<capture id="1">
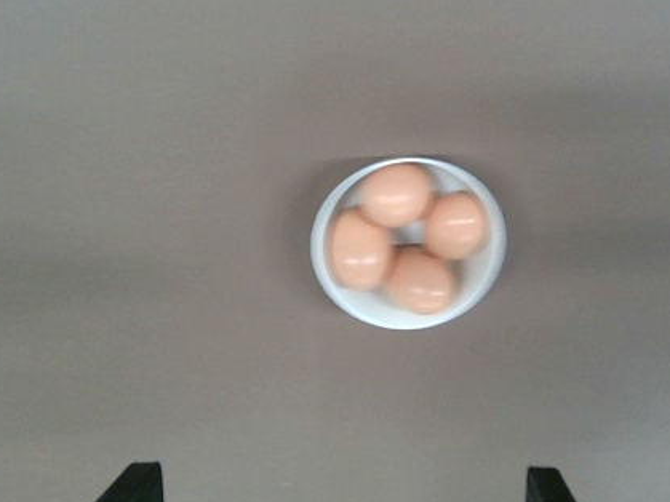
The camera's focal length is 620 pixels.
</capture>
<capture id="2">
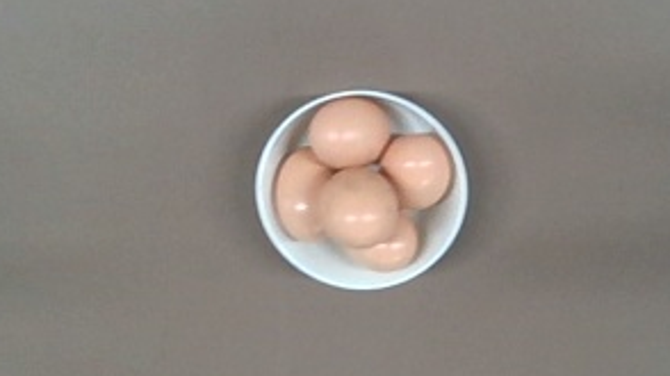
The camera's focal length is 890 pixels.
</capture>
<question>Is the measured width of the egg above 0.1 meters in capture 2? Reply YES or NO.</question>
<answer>NO</answer>
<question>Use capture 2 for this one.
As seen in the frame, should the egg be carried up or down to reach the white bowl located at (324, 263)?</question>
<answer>Down</answer>
